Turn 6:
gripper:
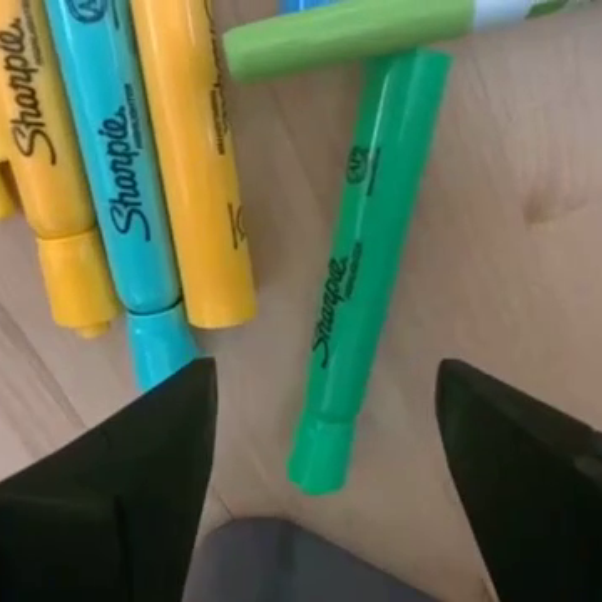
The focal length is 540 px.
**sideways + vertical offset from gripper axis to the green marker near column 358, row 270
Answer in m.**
The move is 0.008 m to the right and 0.017 m up.

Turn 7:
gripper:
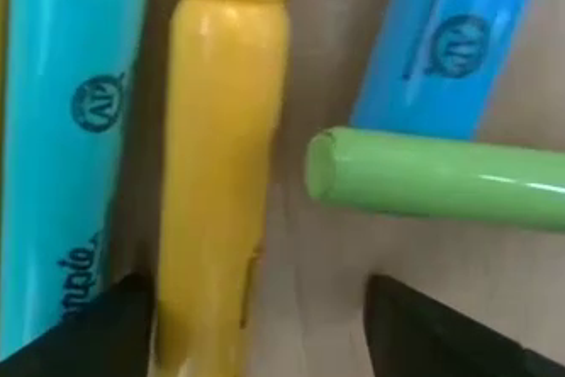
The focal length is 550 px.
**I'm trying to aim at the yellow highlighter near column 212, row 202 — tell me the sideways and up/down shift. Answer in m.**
Shift it 0.010 m to the left and 0.029 m up.

